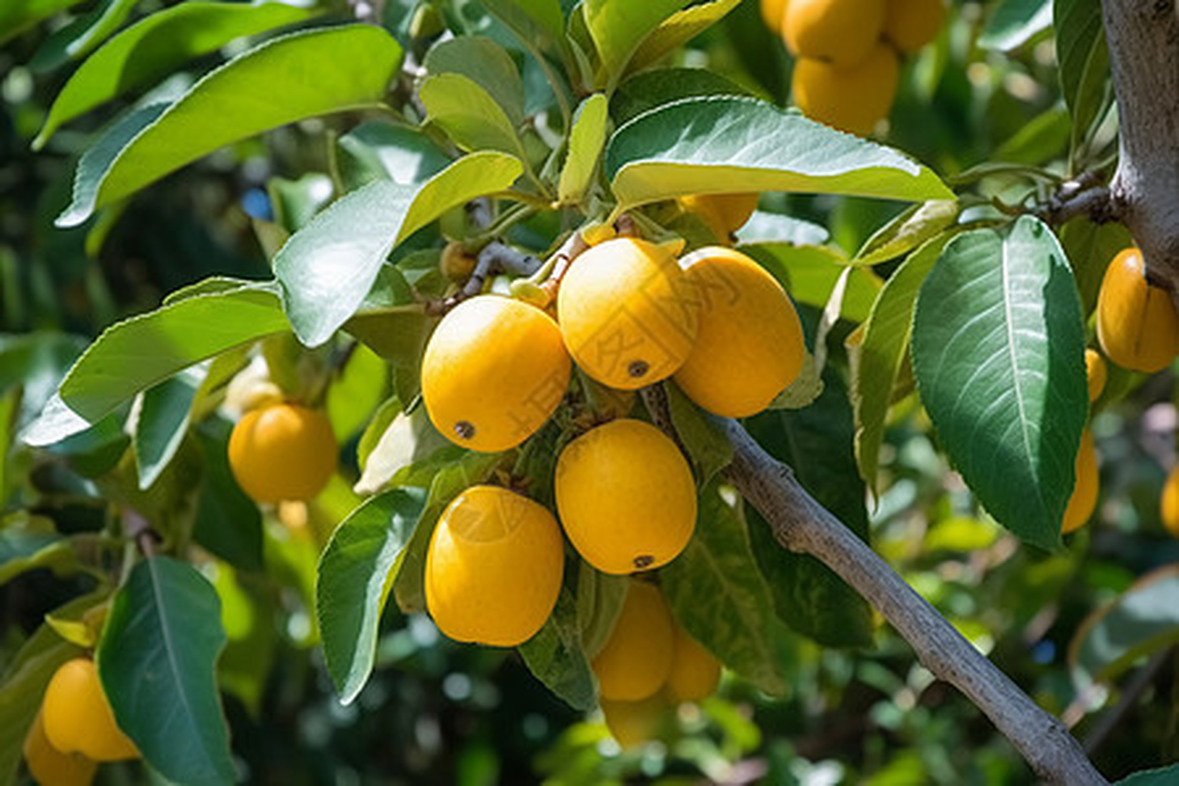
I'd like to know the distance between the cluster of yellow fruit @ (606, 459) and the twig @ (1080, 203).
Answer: approximately 18.8 cm
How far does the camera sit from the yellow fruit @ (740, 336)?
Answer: approximately 58.9 cm
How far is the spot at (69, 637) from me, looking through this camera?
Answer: approximately 78.6 cm
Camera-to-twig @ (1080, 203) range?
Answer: approximately 68.6 cm
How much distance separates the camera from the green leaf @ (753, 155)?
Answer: approximately 58.2 cm
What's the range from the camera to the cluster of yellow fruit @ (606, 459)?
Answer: approximately 58.8 cm
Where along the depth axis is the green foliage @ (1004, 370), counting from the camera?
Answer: approximately 63.1 cm
